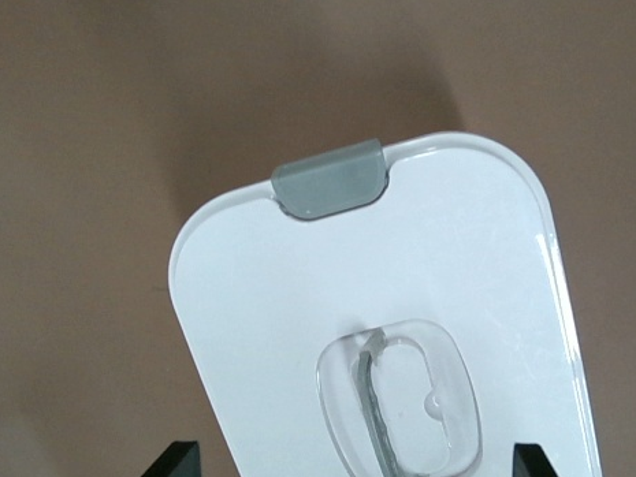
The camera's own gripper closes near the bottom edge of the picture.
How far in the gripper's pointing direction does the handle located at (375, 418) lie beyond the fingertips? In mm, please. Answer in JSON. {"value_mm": 161}
